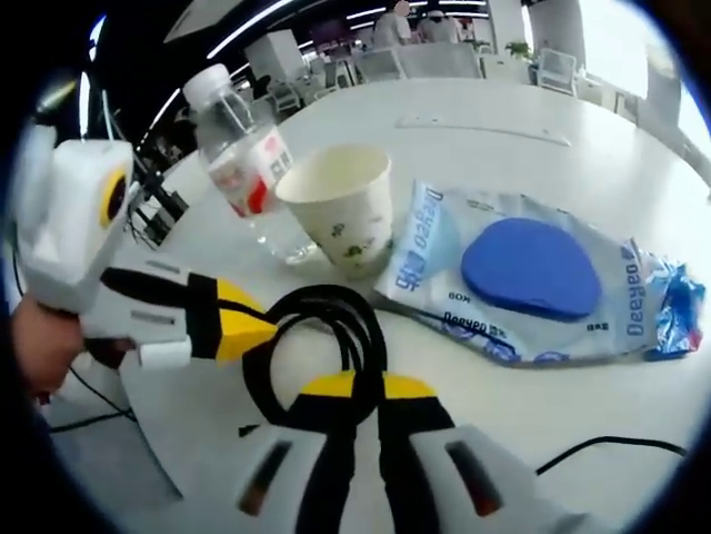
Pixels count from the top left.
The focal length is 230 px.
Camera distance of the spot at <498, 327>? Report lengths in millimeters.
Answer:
122
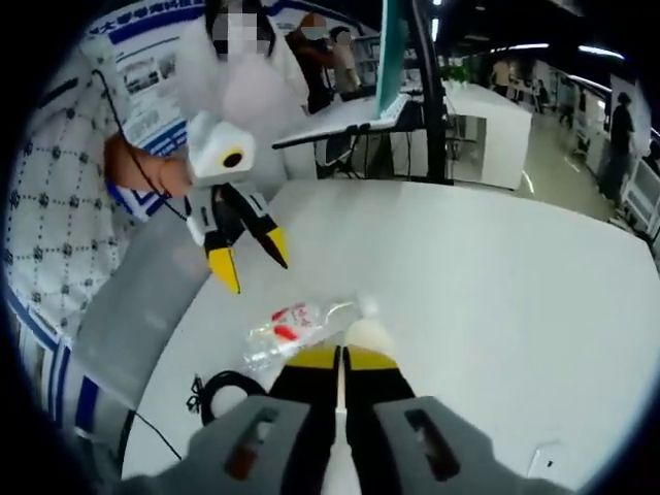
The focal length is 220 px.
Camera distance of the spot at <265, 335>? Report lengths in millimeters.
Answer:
210
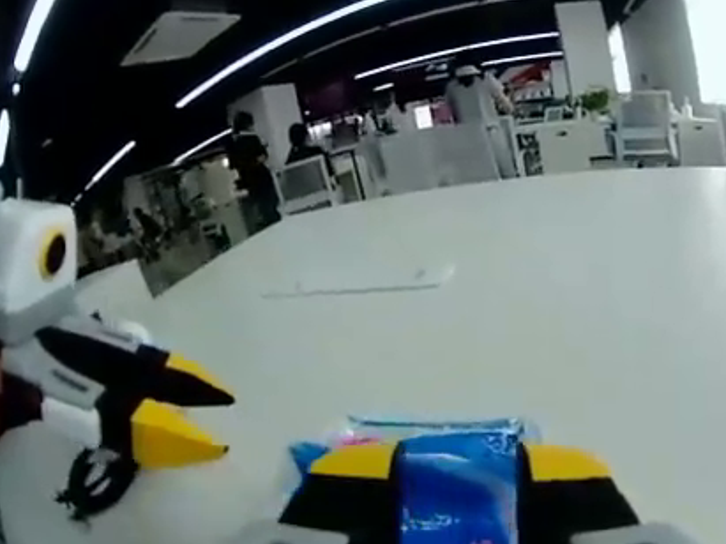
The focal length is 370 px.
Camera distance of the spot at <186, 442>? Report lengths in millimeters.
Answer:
146
